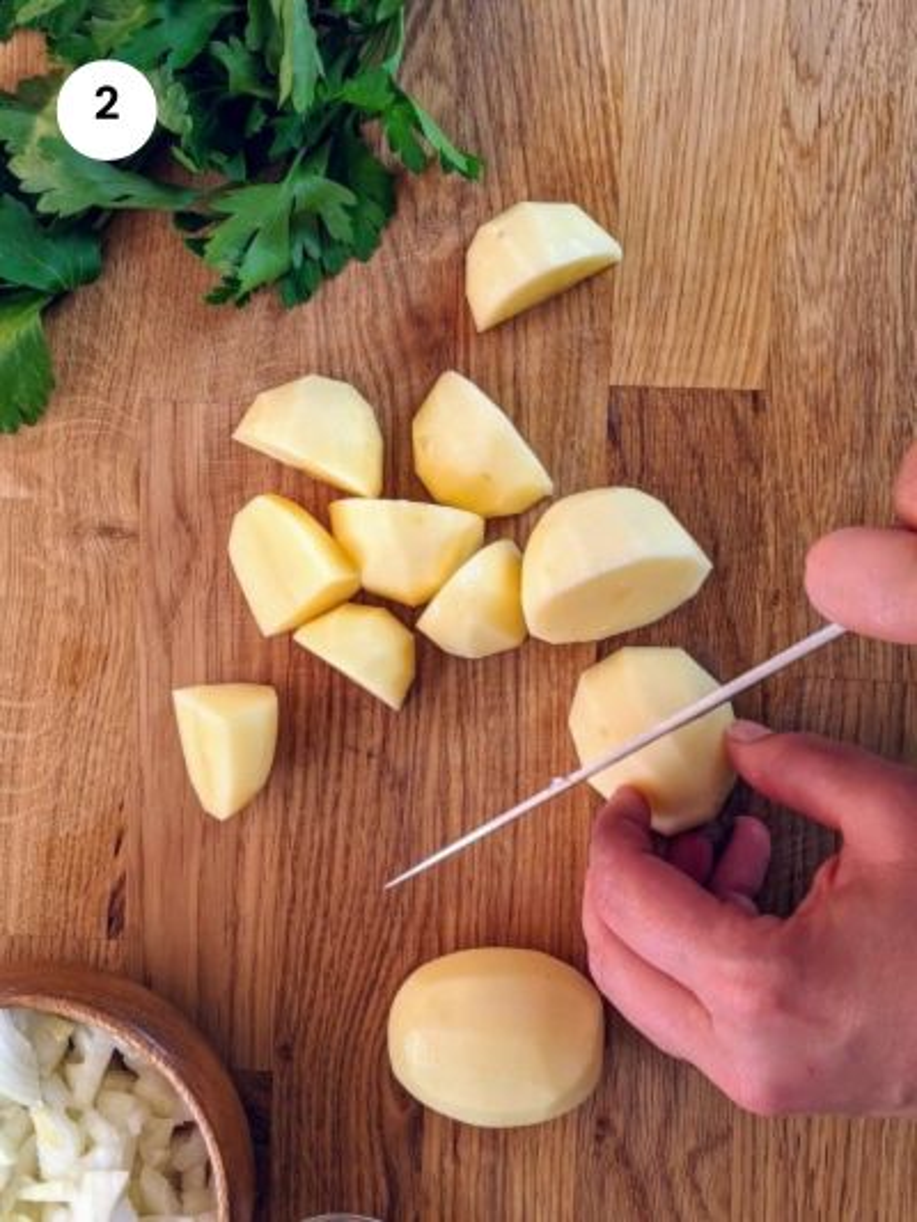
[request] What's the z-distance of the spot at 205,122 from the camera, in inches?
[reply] 29.4 inches
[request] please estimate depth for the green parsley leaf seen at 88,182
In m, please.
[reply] 0.747 metres
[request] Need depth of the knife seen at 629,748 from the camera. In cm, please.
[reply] 71.6 centimetres
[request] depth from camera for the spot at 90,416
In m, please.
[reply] 0.786 metres
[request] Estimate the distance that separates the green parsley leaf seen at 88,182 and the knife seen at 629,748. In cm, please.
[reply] 26.7 centimetres
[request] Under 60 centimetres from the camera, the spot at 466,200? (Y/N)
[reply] N
